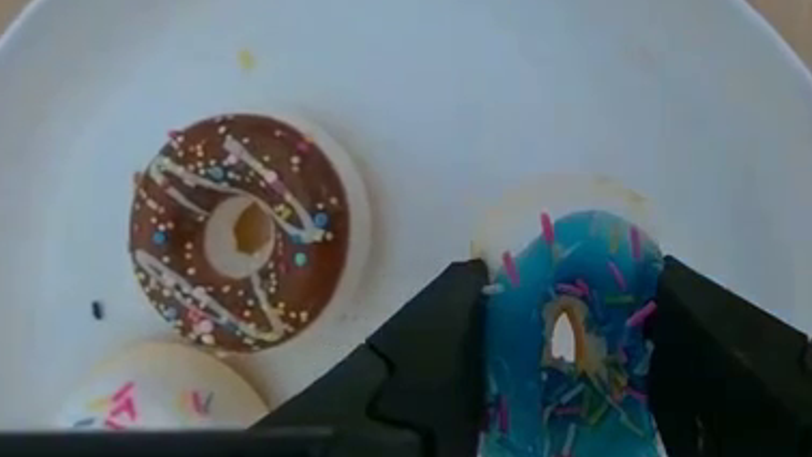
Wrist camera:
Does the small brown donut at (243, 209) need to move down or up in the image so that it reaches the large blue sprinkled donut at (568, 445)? Down.
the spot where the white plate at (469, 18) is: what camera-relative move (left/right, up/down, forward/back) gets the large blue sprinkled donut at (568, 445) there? Left by 1.5 centimeters, up by 6.8 centimeters, forward by 4.6 centimeters.
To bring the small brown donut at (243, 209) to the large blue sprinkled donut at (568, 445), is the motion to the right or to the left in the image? Right.
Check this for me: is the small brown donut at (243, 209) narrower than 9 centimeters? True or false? True.
